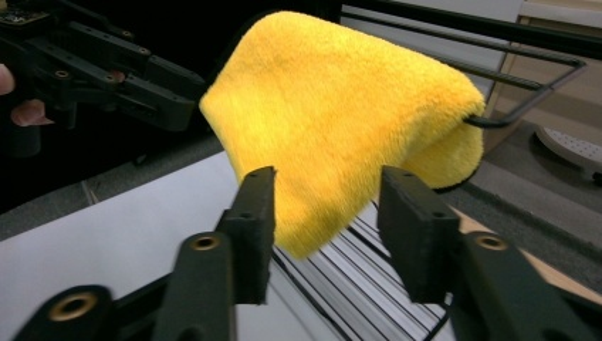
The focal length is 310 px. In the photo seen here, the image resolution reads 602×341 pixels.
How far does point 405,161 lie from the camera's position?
0.137 m

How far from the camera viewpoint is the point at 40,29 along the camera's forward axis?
17.9cm

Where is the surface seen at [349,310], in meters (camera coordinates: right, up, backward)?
(0.054, -0.152, -0.333)

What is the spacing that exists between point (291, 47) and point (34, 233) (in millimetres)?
460

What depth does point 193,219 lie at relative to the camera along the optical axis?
17.27 inches

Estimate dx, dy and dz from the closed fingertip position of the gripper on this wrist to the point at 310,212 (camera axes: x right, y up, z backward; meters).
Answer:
(-0.004, -0.013, -0.032)

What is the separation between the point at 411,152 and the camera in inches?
5.37

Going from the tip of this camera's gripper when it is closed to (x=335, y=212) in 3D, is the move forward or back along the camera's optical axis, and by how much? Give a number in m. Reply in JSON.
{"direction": "forward", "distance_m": 0.030}

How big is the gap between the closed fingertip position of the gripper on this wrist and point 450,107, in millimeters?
60

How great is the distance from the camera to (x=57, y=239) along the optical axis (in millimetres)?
410

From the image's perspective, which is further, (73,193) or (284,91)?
(73,193)

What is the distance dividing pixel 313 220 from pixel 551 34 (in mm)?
944

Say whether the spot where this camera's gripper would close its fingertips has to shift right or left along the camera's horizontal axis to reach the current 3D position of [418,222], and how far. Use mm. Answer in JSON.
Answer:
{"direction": "right", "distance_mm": 19}

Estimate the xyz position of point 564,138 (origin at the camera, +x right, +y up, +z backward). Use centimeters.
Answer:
(125.3, 15.0, -145.2)

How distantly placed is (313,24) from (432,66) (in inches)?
2.84

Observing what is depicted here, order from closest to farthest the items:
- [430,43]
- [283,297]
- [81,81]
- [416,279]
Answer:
[416,279] < [81,81] < [283,297] < [430,43]

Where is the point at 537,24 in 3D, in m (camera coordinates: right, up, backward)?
(0.791, 0.485, -1.022)

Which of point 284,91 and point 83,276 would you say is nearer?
point 284,91

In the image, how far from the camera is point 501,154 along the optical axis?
5.094ft

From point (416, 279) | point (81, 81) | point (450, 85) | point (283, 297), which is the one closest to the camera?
point (416, 279)

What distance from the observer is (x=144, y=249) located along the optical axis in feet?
1.307

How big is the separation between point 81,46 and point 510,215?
1462 millimetres

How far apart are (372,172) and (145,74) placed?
175mm

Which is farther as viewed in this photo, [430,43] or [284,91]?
[430,43]

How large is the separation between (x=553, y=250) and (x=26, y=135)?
1.463 meters

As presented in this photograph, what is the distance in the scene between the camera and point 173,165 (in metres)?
1.511

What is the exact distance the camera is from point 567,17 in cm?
94.7
